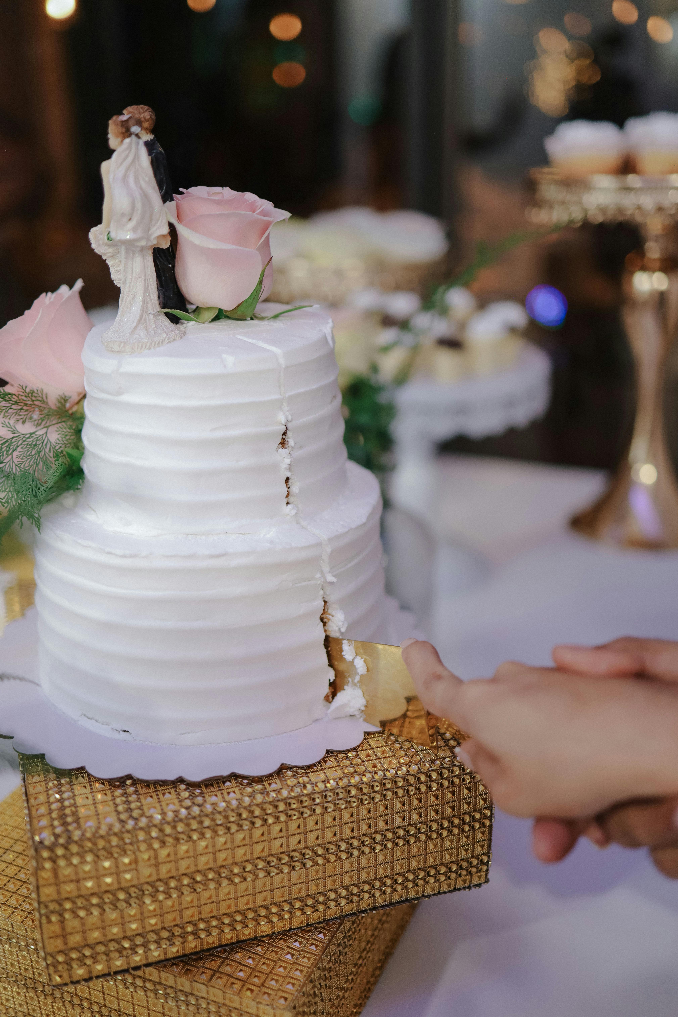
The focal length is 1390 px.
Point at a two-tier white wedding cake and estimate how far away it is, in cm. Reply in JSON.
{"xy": [209, 537], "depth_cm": 78.3}
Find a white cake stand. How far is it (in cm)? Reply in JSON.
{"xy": [462, 418], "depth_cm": 141.2}
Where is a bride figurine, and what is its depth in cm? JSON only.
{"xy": [132, 241], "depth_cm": 77.2}
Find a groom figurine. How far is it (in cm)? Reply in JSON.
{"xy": [168, 195], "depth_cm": 79.4}
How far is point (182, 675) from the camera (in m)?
0.787
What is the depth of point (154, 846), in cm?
75.4
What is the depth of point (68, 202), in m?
1.304
